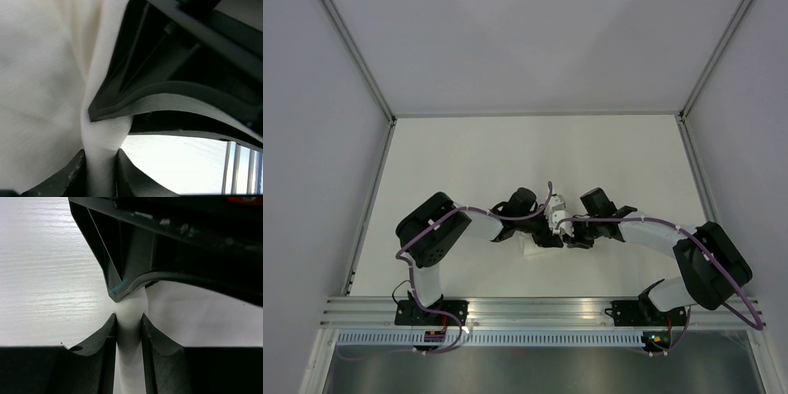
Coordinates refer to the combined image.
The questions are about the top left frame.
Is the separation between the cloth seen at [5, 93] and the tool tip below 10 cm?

Yes.

